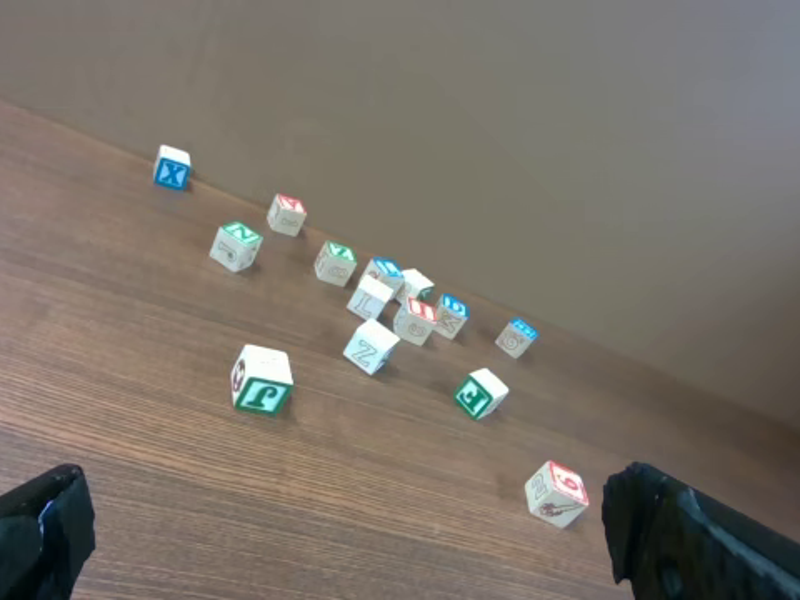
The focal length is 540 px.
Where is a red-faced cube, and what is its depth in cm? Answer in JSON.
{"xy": [414, 319], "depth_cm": 50.5}
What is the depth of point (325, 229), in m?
0.64
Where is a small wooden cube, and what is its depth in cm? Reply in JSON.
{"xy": [559, 500], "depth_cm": 38.5}
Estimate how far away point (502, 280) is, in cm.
69.2
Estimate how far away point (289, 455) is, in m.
0.33
